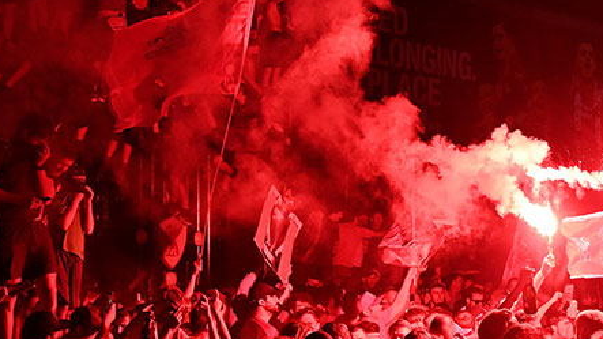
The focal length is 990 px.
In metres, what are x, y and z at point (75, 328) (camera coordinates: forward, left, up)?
(6.59, 1.44, -1.02)

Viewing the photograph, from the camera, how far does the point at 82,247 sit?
12.2 meters

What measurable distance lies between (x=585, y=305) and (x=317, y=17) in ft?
23.9

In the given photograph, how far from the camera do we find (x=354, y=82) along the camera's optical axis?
16544 millimetres

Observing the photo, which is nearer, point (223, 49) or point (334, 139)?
point (223, 49)

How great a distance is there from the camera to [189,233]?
1371 cm

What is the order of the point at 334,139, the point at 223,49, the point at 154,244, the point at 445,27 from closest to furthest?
the point at 223,49, the point at 154,244, the point at 334,139, the point at 445,27

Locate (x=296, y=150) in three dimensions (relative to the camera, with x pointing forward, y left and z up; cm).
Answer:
(1532, 8, 29)

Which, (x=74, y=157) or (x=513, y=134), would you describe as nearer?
(x=74, y=157)

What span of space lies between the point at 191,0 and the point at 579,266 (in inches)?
244

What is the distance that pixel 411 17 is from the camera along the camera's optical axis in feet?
59.3

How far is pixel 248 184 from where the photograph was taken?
14.5 metres

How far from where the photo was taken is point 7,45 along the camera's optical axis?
38.7ft

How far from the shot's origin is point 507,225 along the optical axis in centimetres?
1902

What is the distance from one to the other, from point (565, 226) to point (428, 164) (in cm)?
472

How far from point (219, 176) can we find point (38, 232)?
3065 millimetres

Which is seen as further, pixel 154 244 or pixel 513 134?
pixel 513 134

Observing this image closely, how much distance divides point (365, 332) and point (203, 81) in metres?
3.64

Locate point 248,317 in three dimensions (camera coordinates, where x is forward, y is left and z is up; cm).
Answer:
(777, 40, -114)

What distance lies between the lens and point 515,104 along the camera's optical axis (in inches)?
778

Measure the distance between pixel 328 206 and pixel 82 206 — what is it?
472 centimetres

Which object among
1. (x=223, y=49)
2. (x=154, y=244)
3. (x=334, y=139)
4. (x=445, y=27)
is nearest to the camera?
(x=223, y=49)

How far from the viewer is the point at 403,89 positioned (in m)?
17.7
